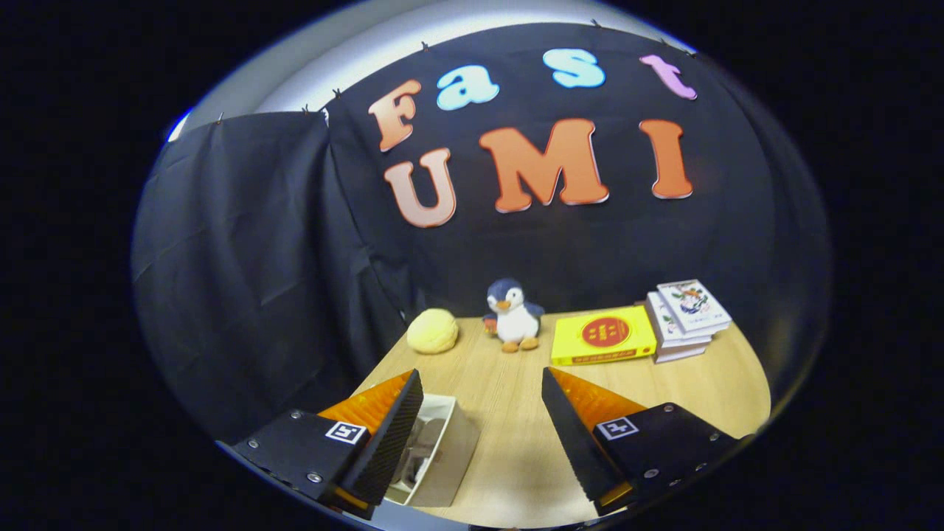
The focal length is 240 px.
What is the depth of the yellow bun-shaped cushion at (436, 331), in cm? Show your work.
True span ≈ 15.9 cm
Edges: (407, 331), (458, 331)
Span in the image = 458 − 407 = 51 px
Distance = focal length × true span / span in the image = 240 × 15.9 / 51 = 74.8 cm
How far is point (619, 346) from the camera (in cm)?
48.7
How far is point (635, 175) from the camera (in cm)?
56.2
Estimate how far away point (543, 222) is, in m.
0.748
